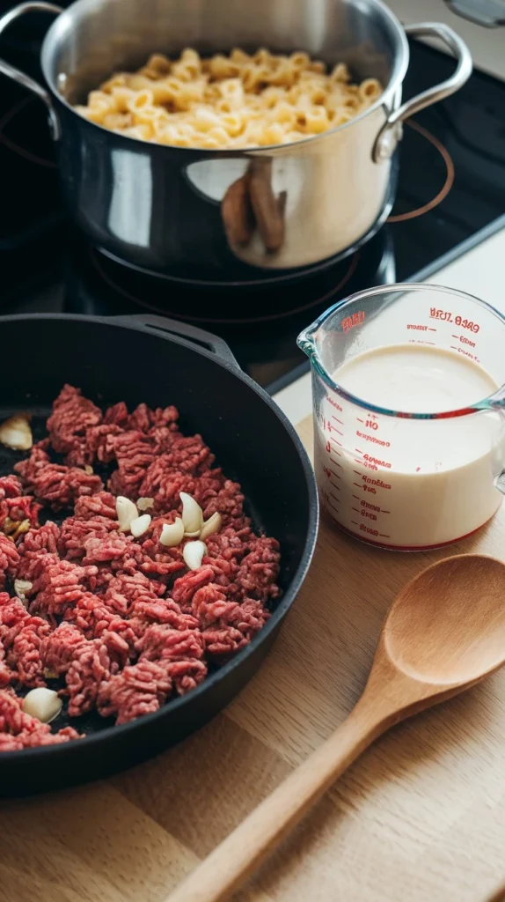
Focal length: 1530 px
How far is the cooked pasta at pixel (x=230, y=100) located from the electric stove burner at pixel (x=228, y=304), in cm? Use a full sentence.
Answer:
A straight line from the cooked pasta at pixel (x=230, y=100) to the electric stove burner at pixel (x=228, y=304) would be 13.6 centimetres long.
what length is the cooked pasta at pixel (x=230, y=100)
Report lengths in cm. Use a full sentence.
Answer:
The maximum extent of the cooked pasta at pixel (x=230, y=100) is roughly 20.0 centimetres.
